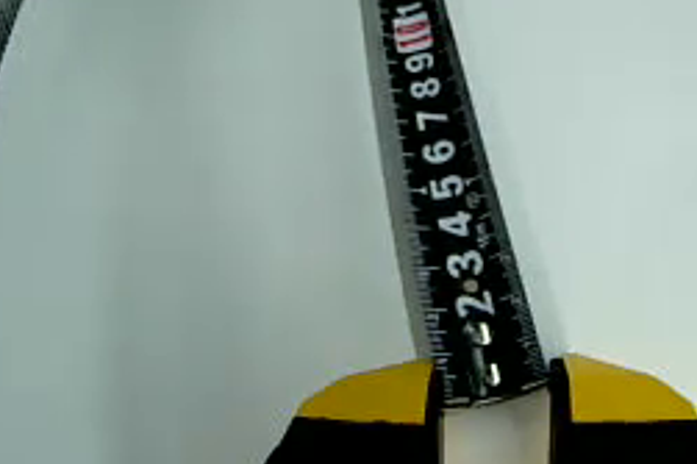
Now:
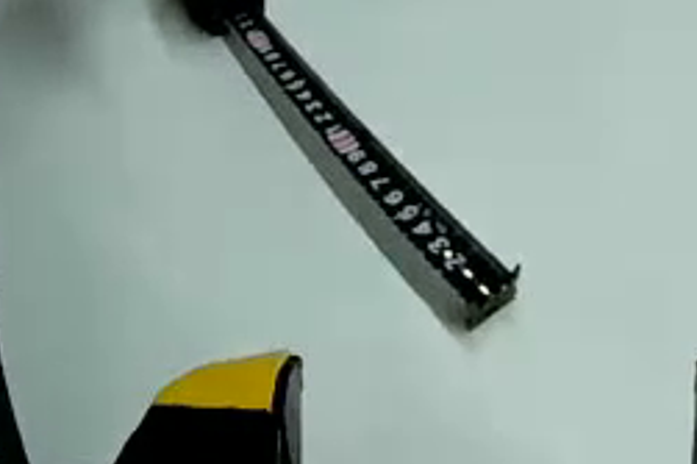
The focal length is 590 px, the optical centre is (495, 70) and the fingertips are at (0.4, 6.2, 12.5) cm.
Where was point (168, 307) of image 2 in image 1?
[138, 213]
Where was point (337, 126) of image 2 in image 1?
[416, 5]
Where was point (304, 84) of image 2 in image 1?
out of view
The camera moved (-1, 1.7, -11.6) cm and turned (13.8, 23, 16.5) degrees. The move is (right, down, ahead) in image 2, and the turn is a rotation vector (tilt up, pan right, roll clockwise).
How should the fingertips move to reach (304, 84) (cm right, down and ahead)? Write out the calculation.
Match in image 1: out of view, so can't triangulate
Depth by eye ≈ 28.5 cm
Right of the camera ≈ -9.6 cm
Down from the camera ≈ 0.7 cm
From the fingertips = (right, down, depth) − fingertips = (-9.6, 0.7, 28.5) − (0.4, 6.2, 12.5) = (-10.0, -5.5, 16.0) cm
Between the fingers? no
